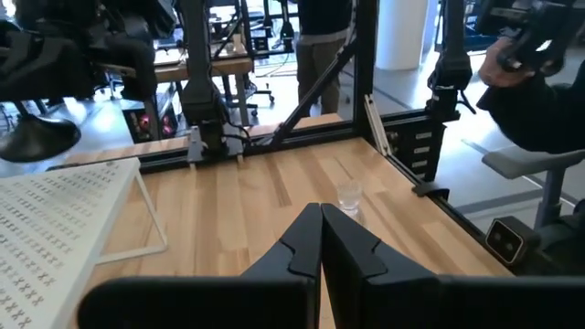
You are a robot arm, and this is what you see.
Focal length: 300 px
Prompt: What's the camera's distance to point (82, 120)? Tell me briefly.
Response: 361.1 cm or so.

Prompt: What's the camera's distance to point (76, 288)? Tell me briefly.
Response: 22.1 cm or so.

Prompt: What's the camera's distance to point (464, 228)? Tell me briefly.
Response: 45.3 cm or so.

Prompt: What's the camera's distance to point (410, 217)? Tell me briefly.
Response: 48.4 cm or so.

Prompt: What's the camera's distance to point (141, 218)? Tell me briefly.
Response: 53.7 cm or so.

